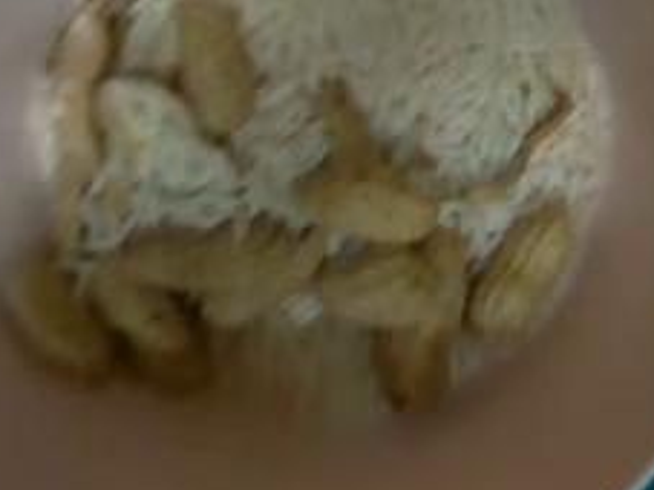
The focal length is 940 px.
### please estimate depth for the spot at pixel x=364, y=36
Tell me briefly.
The range from the camera to the spot at pixel x=364, y=36 is 0.143 m.

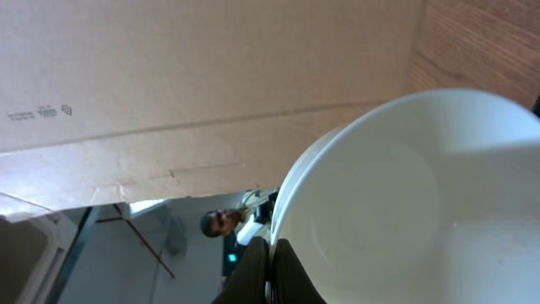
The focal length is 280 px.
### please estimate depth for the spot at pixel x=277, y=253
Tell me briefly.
The range from the camera to the spot at pixel x=277, y=253 is 0.079 m.

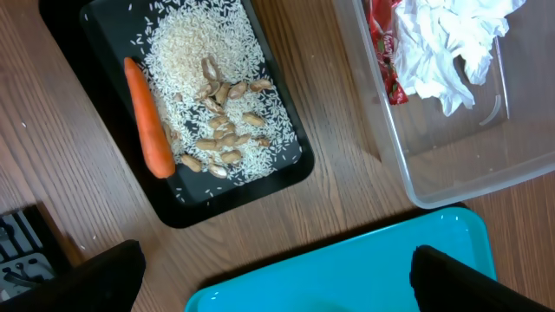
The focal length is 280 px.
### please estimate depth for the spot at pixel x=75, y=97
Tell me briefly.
The range from the camera to the spot at pixel x=75, y=97 is 0.316 m.

